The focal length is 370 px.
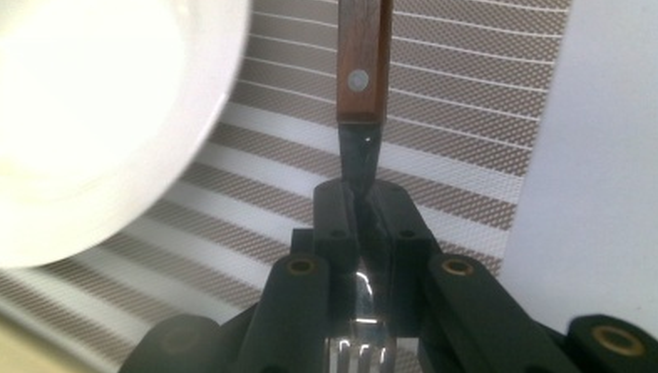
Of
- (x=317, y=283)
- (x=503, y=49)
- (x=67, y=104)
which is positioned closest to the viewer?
(x=317, y=283)

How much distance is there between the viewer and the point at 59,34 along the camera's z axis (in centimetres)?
20.8

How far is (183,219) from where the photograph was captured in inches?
6.83

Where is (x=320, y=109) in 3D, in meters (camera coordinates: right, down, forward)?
(-0.004, -0.036, 0.169)

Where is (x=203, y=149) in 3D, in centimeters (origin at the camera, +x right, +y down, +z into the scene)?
(-6.2, -1.8, 17.9)

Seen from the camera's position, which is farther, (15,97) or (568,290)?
(15,97)

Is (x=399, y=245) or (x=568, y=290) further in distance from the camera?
(x=568, y=290)

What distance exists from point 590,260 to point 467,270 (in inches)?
3.74

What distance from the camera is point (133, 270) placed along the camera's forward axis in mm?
175

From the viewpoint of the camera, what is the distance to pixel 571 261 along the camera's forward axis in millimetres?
136

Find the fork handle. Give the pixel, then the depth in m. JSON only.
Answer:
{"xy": [360, 56], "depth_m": 0.079}

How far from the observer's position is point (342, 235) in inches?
3.03

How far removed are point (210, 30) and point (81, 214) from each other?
0.096 m

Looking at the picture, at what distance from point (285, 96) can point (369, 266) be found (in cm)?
11.3

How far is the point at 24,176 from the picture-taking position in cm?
18.1

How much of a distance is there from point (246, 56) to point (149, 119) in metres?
0.058

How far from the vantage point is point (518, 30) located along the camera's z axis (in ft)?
0.513

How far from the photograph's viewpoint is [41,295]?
0.184 metres

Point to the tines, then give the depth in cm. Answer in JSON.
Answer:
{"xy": [359, 357], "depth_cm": 8.7}
